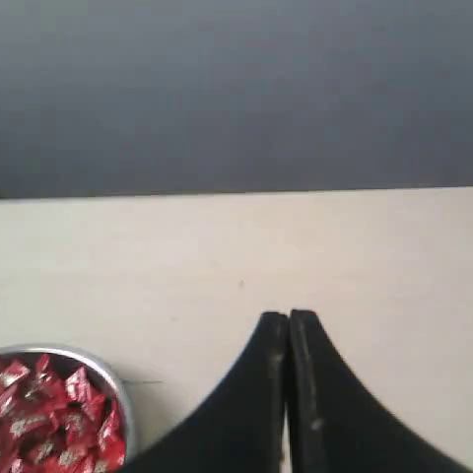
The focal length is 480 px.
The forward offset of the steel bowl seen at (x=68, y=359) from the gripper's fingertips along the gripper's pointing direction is 27 centimeters.
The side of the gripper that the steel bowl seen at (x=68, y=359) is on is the left.
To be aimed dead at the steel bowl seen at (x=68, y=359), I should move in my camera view down.
